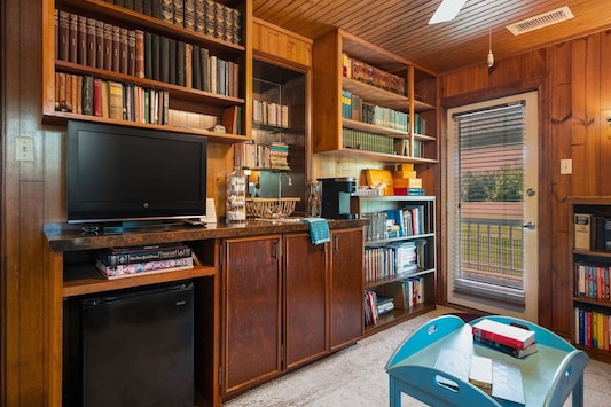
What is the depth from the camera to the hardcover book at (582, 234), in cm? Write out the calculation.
Opposite edges: (582, 213), (582, 250)
Real size across the view ≈ 27.9 cm
Size in pixels = 250 - 213 = 37 px
Focal length ≈ 350 px
Distance from the camera = focal length × real size / size in pixels = 350 × 27.9 / 37 = 263.9 cm
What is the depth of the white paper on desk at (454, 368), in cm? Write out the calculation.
Opposite edges: (452, 348), (452, 390)
Real size across the view ≈ 17.0 cm
Size in pixels = 390 - 348 = 42 px
Distance from the camera = focal length × real size / size in pixels = 350 × 17.0 / 42 = 141.7 cm
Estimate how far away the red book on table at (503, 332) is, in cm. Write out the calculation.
Opposite edges: (472, 325), (533, 342)
Real size across the view ≈ 29.7 cm
Size in pixels = √((533 - 472)² + (342 - 325)²) = 63 px
Distance from the camera = focal length × real size / size in pixels = 350 × 29.7 / 63 = 165.0 cm
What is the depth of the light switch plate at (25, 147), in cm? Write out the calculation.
Opposite edges: (24, 136), (24, 162)
Real size across the view ≈ 12.9 cm
Size in pixels = 162 - 136 = 26 px
Distance from the camera = focal length × real size / size in pixels = 350 × 12.9 / 26 = 173.7 cm
